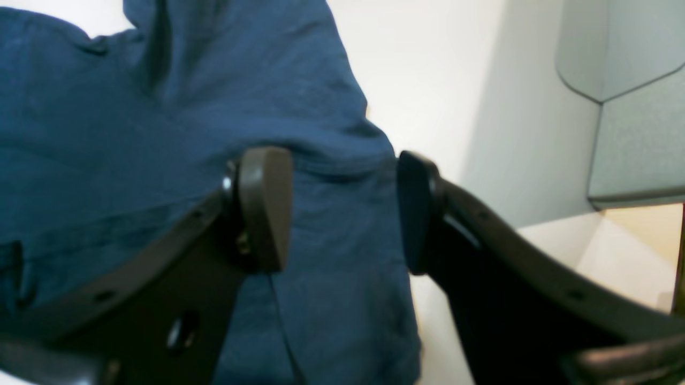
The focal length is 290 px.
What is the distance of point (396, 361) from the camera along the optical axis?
0.673 ft

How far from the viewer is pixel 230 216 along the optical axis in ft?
0.271

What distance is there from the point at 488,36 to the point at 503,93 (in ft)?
0.178

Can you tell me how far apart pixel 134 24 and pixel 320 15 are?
13.1 centimetres

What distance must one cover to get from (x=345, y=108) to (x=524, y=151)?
164mm

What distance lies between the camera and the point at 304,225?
0.692 ft

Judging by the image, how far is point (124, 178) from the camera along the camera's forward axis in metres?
0.185

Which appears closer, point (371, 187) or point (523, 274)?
point (523, 274)

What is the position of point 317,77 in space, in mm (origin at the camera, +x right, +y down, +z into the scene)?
(-20, -89, 224)

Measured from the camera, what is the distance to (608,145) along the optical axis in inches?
10.32

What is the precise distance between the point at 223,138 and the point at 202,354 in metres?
0.156

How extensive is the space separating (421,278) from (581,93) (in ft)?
0.794

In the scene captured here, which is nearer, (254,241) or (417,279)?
(254,241)

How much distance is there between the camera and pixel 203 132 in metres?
0.198

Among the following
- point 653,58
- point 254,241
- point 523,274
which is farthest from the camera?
point 653,58

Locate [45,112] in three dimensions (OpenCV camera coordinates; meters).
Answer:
(-0.188, -0.051, 0.182)

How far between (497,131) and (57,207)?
32.5 cm

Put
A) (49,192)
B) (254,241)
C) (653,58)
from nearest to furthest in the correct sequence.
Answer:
(254,241) → (49,192) → (653,58)

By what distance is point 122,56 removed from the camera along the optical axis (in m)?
0.196

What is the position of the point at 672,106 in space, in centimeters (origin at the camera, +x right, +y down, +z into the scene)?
(25.1, -6.6, 21.9)

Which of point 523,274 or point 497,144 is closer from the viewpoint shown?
point 523,274

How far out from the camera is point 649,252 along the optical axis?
27.8 cm

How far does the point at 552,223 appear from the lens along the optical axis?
25.7 cm
